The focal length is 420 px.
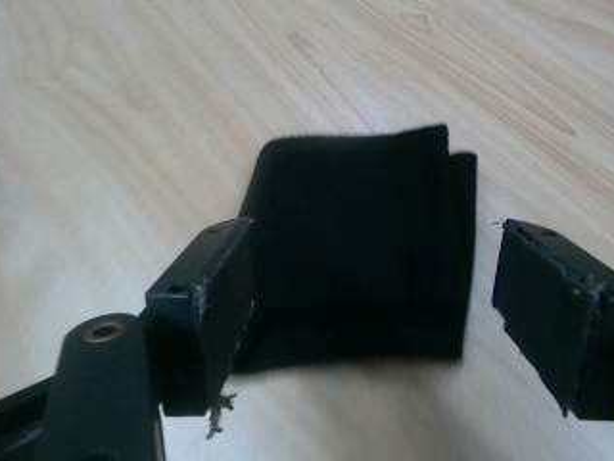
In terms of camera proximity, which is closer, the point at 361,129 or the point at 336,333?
the point at 336,333

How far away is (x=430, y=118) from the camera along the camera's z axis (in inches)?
7.74

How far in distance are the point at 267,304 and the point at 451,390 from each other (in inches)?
2.85

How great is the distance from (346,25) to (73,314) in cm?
19.6

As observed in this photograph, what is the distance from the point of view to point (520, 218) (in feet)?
0.556

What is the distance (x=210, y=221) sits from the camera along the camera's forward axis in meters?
0.186

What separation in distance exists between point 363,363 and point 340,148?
8.8 centimetres

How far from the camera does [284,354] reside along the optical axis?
154 mm

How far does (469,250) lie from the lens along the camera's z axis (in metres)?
0.163

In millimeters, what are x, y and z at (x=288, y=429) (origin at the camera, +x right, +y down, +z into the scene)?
(-6, 70, 147)

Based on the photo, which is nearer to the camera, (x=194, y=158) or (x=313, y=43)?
(x=194, y=158)

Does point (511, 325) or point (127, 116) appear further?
point (127, 116)

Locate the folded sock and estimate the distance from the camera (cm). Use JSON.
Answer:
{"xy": [359, 260], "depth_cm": 15.1}

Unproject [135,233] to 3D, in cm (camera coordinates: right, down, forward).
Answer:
(-7.5, 0.1, 18.8)

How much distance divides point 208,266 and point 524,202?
0.146 meters

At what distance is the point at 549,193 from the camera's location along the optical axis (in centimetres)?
17.3

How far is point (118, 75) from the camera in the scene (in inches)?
9.14

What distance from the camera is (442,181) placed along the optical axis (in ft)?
0.545
